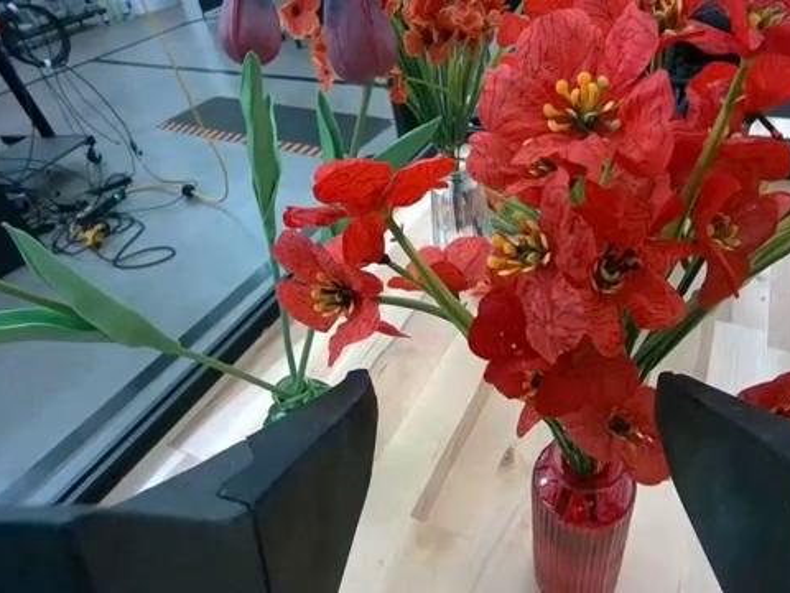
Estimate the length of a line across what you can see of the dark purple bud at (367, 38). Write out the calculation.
Physical span ~ 3.3 cm
Edges: (328, 43), (395, 36)
Apparent span = sqrt((395 - 328)**2 + (43 - 36)**2) = 67 px
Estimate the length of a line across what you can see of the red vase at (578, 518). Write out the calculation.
Physical span ~ 4.8 cm
Edges: (534, 518), (629, 518)
Apparent span = 629 - 534 = 95 px
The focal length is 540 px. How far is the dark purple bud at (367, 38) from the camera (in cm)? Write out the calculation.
Distance from the camera = focal length * physical span / apparent span = 540 * 3.3 / 67 = 26.6 cm
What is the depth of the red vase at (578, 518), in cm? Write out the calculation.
Distance from the camera = focal length * physical span / apparent span = 540 * 4.8 / 95 = 27.3 cm
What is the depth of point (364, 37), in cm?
25.4
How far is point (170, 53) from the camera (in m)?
3.909
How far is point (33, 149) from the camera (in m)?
2.916
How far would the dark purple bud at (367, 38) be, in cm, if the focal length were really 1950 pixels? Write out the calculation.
Distance from the camera = focal length * physical span / apparent span = 1950 * 3.3 / 67 = 96.0 cm
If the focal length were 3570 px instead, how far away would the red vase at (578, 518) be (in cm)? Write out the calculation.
Distance from the camera = focal length * physical span / apparent span = 3570 * 4.8 / 95 = 180.4 cm
